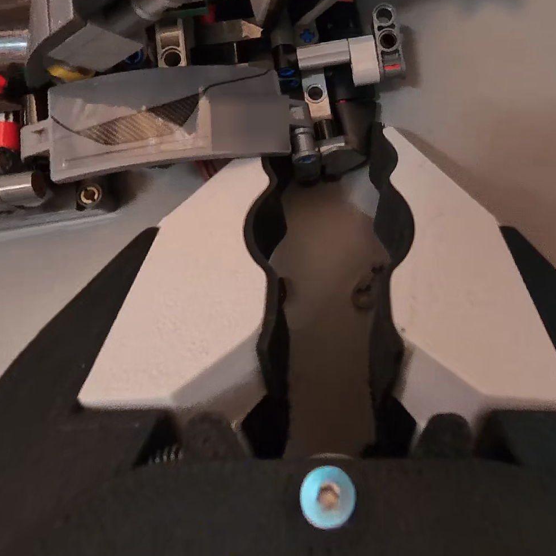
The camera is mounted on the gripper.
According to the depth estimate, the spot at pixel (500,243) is 8.5cm from the camera.
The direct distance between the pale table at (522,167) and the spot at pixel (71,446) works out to 14.2cm.
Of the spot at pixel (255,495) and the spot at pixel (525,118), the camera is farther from the spot at pixel (525,118).
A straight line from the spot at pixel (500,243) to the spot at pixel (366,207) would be 6.5cm long.
